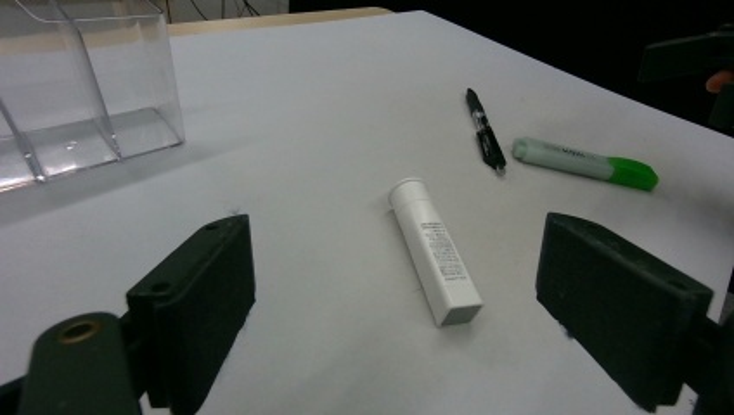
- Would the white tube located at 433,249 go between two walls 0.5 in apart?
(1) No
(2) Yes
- 1
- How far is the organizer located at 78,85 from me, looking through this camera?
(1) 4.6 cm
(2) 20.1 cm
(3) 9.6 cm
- 2
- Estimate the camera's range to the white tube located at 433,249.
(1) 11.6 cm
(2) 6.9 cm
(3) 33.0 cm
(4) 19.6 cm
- 4
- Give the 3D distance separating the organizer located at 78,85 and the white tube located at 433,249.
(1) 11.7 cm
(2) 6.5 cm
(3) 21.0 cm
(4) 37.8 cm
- 3
